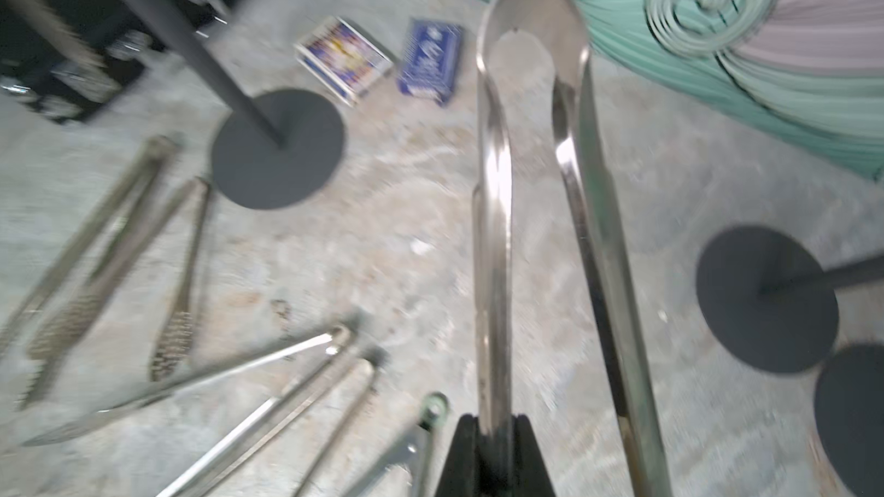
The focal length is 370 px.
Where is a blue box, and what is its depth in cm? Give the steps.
Pixel: (434, 39)
Edges: (404, 55), (456, 67)
Size in pixels = sqrt((456 - 404)^2 + (67 - 55)^2) = 53 px
Real size ≈ 6.3 cm
Depth = focal length * real size / size in pixels = 370 * 6.3 / 53 = 44.0 cm
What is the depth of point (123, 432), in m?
0.31
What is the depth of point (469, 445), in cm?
8.2
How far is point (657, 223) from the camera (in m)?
0.40
